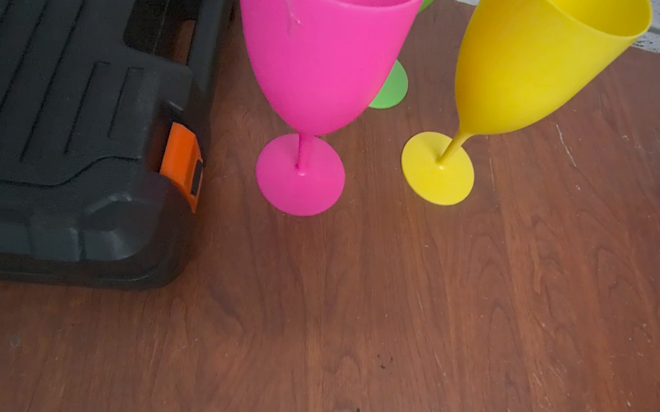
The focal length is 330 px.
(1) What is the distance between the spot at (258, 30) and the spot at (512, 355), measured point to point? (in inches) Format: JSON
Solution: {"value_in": 10.7}
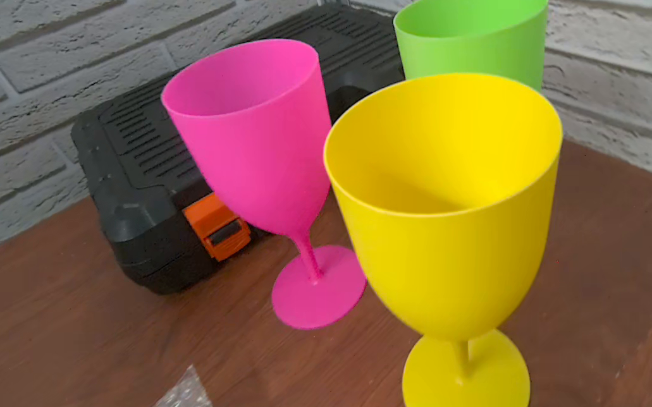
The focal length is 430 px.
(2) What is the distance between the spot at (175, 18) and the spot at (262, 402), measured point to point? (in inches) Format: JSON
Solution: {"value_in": 18.6}
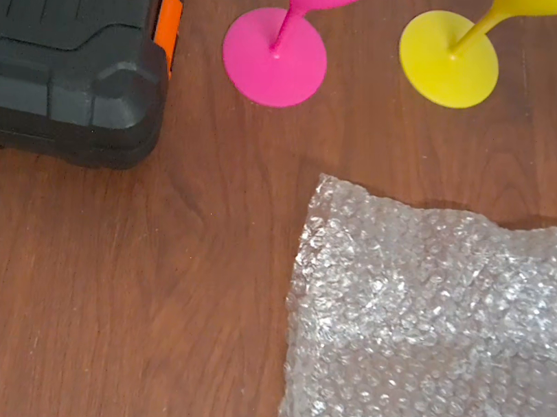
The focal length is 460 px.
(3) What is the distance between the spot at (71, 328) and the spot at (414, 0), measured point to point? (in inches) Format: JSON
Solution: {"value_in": 13.0}
